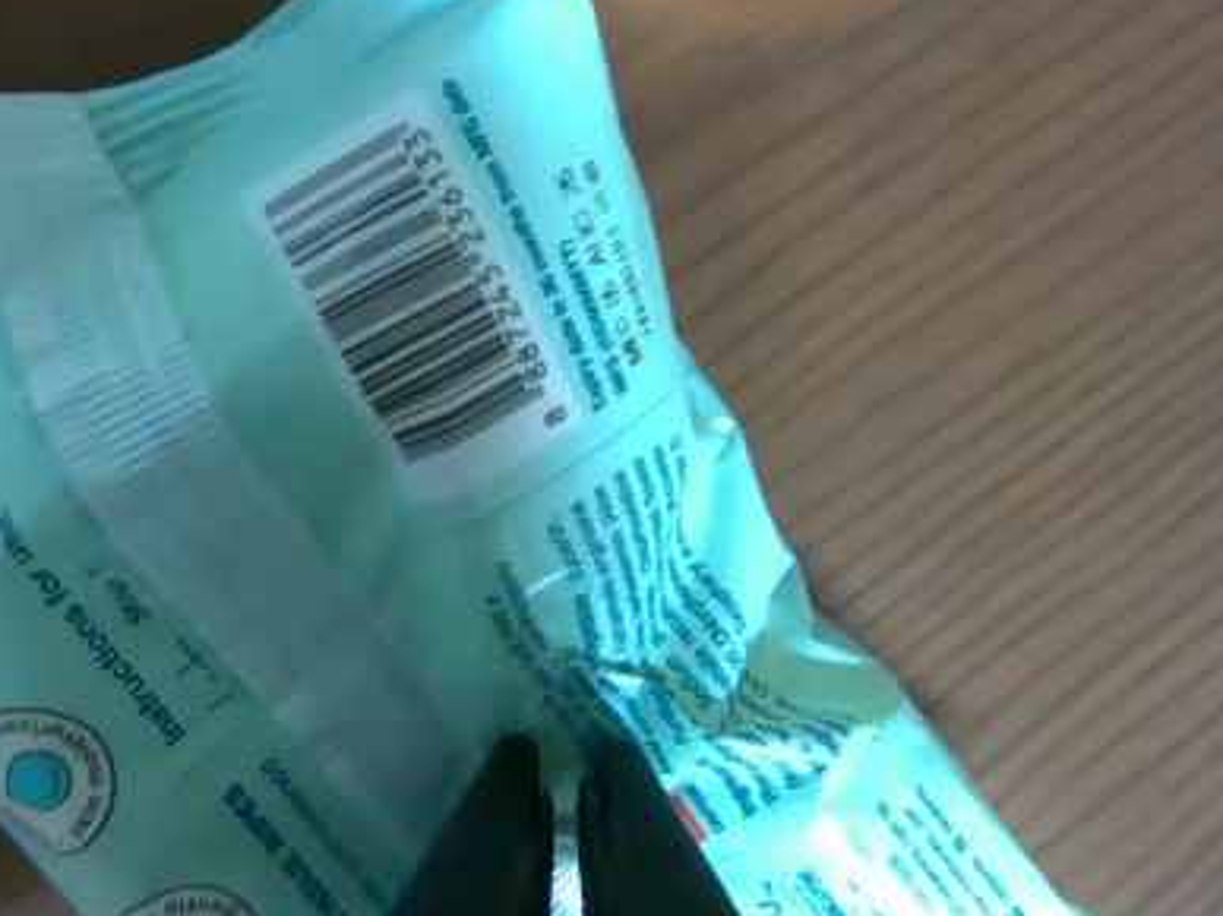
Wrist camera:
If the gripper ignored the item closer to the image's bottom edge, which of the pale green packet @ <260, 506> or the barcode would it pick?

the barcode

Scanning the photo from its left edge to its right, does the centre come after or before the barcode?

after

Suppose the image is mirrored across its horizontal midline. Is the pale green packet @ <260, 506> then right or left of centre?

left

